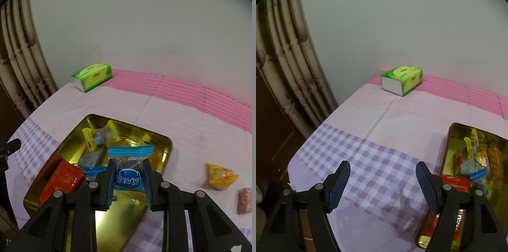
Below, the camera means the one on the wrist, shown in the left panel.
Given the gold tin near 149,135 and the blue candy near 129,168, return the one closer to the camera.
Between the gold tin near 149,135 and the blue candy near 129,168, the one more in the foreground is the blue candy.
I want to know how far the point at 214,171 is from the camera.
The depth of the point at 214,171 is 159 millimetres.
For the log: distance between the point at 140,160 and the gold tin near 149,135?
In the real scene, the point at 140,160 and the gold tin near 149,135 are separated by 98 millimetres, point to point.
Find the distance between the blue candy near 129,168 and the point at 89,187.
A string stretched from the blue candy near 129,168 to the point at 89,187 would measure 40 millimetres.
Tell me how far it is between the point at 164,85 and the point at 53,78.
The point at 53,78 lies at a distance from the point at 164,85 of about 1011 millimetres.
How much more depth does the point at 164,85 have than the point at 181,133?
Behind the point at 181,133, at a greater camera distance, sits the point at 164,85, by 139 millimetres.
